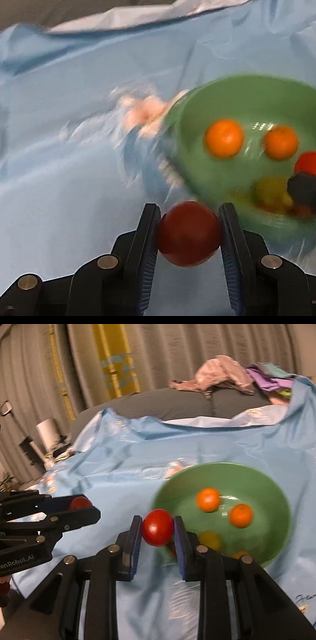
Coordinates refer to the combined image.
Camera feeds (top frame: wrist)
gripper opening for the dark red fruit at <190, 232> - 1.0 in.
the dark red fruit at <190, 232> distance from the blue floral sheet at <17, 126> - 13.9 in.
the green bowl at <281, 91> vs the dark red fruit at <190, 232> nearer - The dark red fruit.
